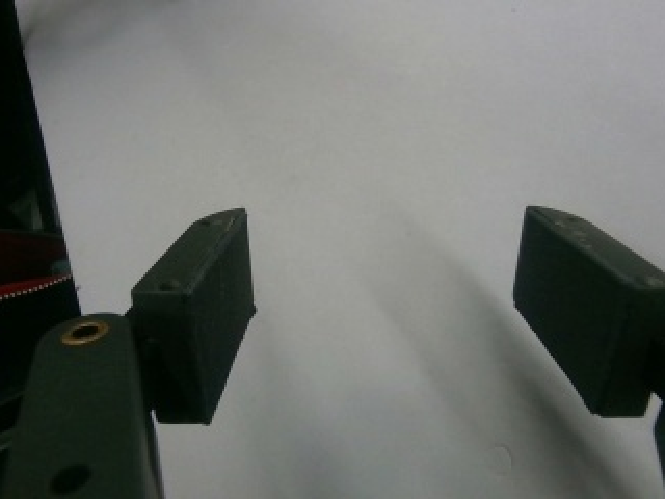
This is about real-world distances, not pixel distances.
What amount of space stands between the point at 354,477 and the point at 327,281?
0.198 feet

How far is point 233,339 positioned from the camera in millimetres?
90

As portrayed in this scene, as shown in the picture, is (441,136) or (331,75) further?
(331,75)

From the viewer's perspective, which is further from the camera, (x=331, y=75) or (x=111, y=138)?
(x=111, y=138)

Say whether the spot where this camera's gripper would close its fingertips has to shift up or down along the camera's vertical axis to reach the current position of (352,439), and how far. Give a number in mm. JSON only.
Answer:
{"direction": "down", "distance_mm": 46}

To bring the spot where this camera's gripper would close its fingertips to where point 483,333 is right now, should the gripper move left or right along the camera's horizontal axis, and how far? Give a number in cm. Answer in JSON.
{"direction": "right", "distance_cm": 2.9}

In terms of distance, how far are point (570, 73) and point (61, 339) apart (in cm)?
17.2

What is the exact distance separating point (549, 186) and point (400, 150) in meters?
0.06

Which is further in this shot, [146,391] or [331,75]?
[331,75]

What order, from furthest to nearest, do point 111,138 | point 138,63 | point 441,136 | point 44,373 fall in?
point 138,63 > point 111,138 > point 441,136 > point 44,373

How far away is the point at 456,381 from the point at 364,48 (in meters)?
0.15

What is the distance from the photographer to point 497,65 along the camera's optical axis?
0.17 metres

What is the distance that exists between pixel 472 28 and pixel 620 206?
104 millimetres

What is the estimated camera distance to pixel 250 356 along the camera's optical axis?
0.493 ft

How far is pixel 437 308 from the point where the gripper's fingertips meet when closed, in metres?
0.03

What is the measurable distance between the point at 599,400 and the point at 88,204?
0.761 ft

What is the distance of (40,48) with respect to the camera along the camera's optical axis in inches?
13.86

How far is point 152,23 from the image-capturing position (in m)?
0.30

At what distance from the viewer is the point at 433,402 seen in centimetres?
12.1

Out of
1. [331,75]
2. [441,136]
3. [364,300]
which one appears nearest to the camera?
[364,300]

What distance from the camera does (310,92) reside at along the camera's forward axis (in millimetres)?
206

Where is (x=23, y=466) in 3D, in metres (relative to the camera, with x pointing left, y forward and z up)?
(0.033, 0.050, -0.024)

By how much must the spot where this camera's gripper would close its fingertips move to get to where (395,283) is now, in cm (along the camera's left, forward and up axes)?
(-0.6, 3.1, -0.4)

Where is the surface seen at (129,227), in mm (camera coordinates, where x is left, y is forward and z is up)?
(91, 207, 10)

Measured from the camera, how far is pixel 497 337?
12.3cm

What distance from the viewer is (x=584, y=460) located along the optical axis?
0.336ft

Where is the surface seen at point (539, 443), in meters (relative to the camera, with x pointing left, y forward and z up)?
(-0.050, 0.107, -0.047)
